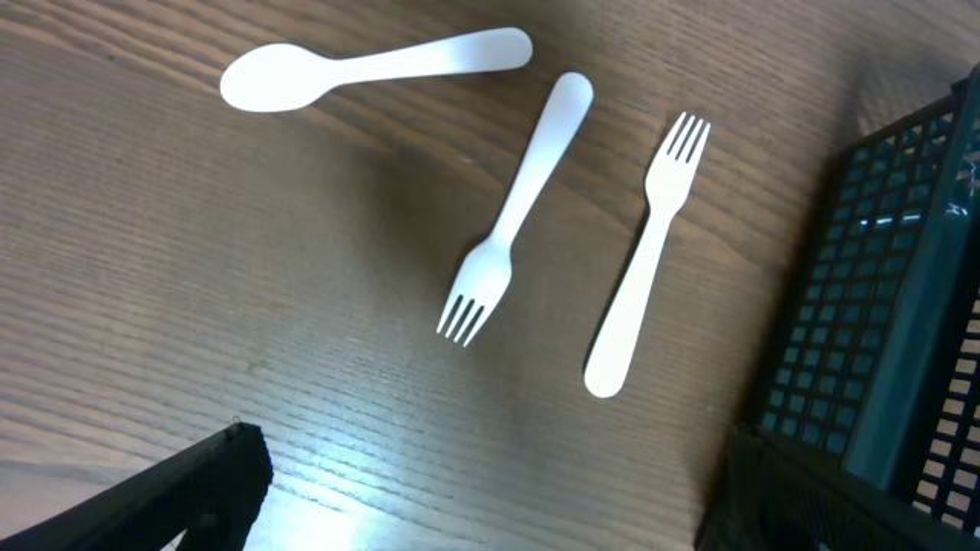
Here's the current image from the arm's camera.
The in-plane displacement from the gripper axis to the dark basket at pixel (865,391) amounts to 158 mm to the right and 63 mm down.
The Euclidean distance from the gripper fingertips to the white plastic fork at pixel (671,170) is 233 mm.
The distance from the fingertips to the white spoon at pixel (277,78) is 229 mm.
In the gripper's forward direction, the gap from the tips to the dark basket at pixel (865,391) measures 96 mm.
